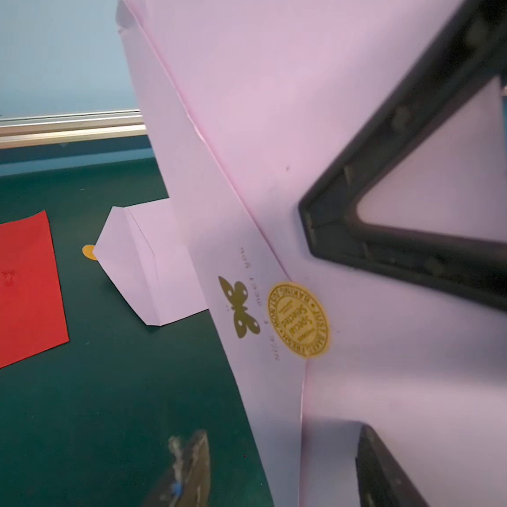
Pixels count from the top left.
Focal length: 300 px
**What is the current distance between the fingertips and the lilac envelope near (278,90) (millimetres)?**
95

